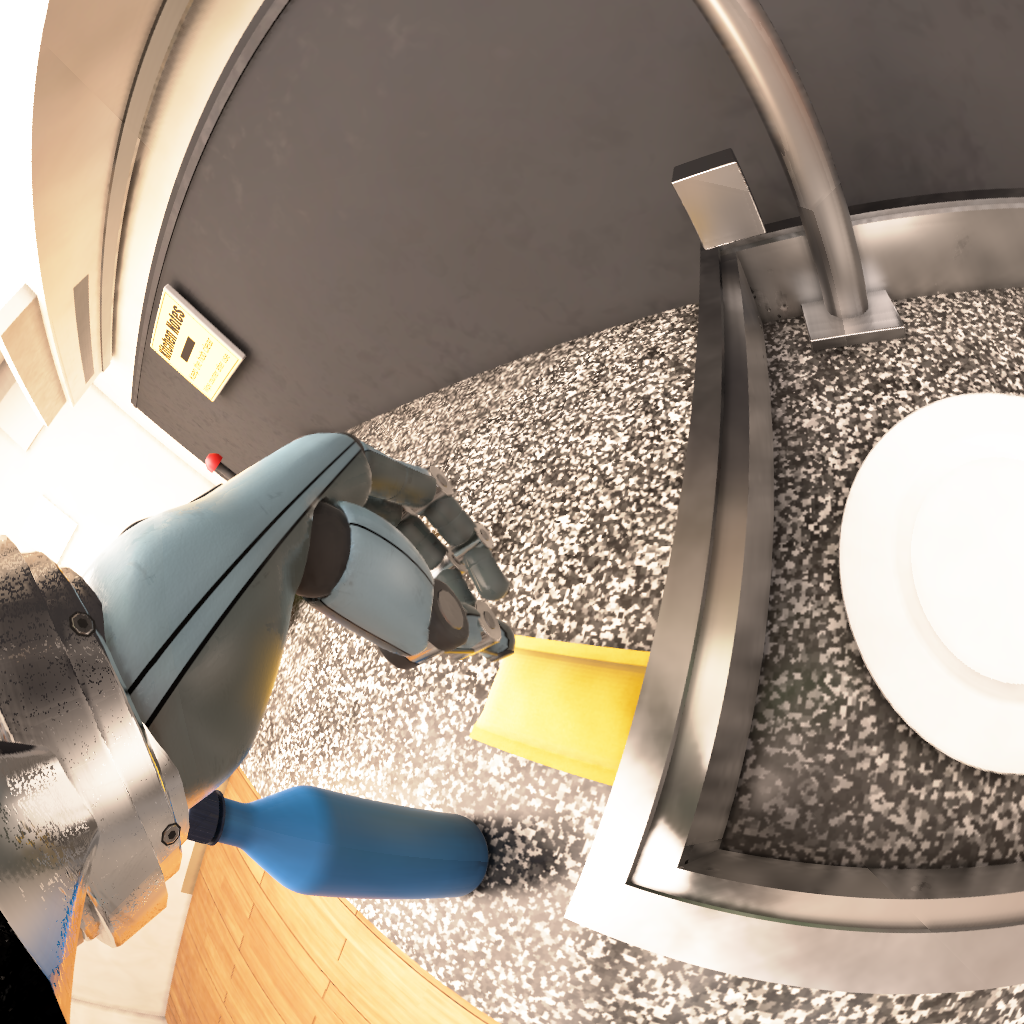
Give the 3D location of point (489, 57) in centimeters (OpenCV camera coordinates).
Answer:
(-2.4, -47.7, 29.2)

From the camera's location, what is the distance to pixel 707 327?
0.297 m

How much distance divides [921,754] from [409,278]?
2.526 feet

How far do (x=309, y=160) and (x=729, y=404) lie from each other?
2.068 ft

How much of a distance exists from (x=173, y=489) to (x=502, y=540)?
102.91 inches

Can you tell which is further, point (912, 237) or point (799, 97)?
point (912, 237)

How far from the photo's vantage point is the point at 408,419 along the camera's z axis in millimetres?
823

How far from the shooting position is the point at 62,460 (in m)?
1.569

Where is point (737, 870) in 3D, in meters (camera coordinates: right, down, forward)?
(0.097, 0.154, 0.130)

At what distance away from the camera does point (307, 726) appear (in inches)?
18.41

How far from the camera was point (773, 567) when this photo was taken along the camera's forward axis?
0.265 meters

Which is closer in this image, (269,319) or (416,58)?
(416,58)

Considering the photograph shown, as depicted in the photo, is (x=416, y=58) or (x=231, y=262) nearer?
(x=416, y=58)

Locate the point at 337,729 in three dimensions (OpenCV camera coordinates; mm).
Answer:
(-196, 244, 433)

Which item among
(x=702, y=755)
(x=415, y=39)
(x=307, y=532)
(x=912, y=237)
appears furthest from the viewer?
(x=415, y=39)

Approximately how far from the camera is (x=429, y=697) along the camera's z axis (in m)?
0.385

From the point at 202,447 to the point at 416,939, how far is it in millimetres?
1934

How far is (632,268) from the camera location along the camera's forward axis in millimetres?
484

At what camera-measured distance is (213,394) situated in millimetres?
1059

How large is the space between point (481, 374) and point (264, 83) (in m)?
0.601

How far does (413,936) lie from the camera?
23.3 centimetres

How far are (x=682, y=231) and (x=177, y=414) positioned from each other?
70.21 inches

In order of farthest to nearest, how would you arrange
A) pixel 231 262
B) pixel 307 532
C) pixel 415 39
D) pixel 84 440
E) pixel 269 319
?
pixel 84 440
pixel 269 319
pixel 231 262
pixel 415 39
pixel 307 532
